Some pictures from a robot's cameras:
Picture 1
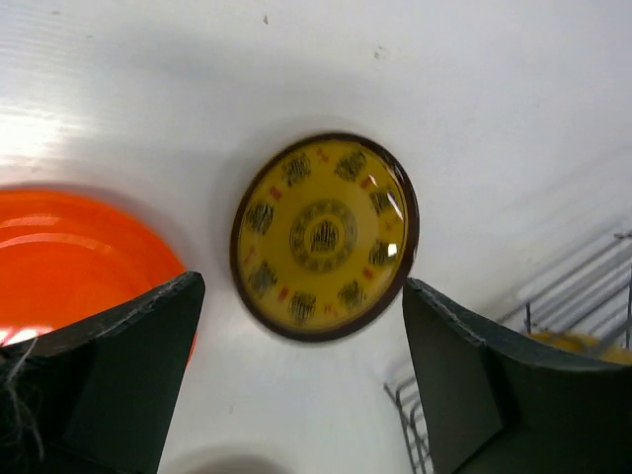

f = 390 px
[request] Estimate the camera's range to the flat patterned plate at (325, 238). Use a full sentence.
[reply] From the viewpoint of this photo, the flat patterned plate at (325, 238) is 28.1 centimeters away.
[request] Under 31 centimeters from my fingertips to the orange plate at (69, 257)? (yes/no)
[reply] yes
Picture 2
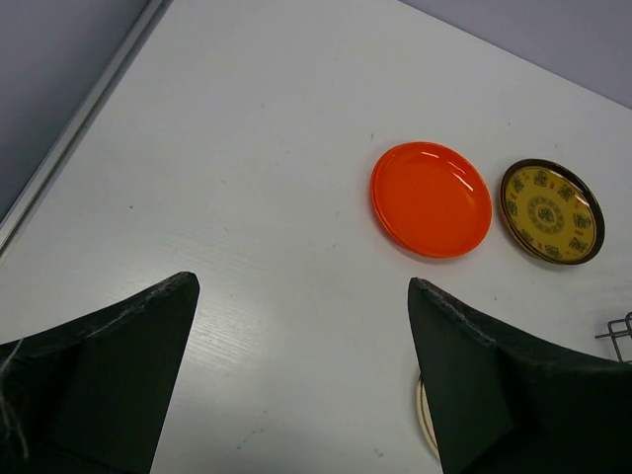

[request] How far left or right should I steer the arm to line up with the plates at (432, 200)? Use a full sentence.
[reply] In the left-right direction, the plates at (432, 200) are displaced from the claw by 14.5 centimeters to the right.
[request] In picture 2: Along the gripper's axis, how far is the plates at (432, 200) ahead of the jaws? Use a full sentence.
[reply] In the gripper's forward direction, the gap from the tips to the plates at (432, 200) measures 25.6 centimeters.
